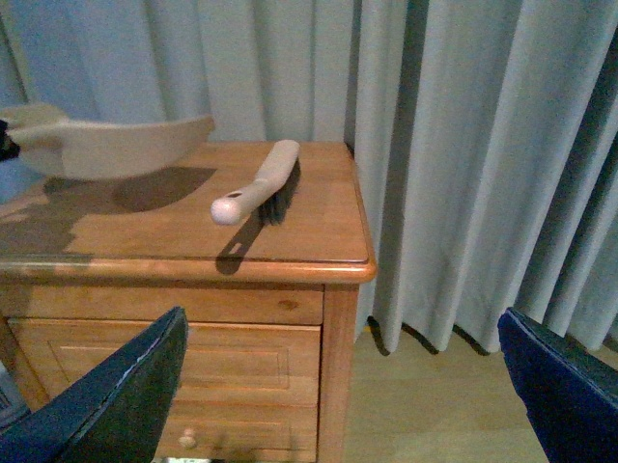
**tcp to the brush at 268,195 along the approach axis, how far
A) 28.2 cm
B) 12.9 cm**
A) 28.2 cm

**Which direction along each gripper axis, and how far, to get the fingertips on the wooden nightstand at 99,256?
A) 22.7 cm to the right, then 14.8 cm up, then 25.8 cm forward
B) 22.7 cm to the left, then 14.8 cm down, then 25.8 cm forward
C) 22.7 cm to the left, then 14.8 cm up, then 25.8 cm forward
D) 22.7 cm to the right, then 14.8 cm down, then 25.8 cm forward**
B) 22.7 cm to the left, then 14.8 cm down, then 25.8 cm forward

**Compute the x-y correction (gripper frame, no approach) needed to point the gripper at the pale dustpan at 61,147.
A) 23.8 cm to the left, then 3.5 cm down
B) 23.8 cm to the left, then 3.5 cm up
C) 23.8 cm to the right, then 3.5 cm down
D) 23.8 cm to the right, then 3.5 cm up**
A) 23.8 cm to the left, then 3.5 cm down

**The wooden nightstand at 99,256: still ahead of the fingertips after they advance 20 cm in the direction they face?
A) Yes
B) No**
A) Yes

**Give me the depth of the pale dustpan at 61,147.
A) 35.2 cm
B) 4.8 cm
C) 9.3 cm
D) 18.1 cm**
A) 35.2 cm

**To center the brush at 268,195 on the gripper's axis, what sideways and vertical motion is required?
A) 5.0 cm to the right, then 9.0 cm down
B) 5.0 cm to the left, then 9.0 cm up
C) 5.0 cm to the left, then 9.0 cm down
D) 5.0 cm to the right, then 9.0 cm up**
C) 5.0 cm to the left, then 9.0 cm down

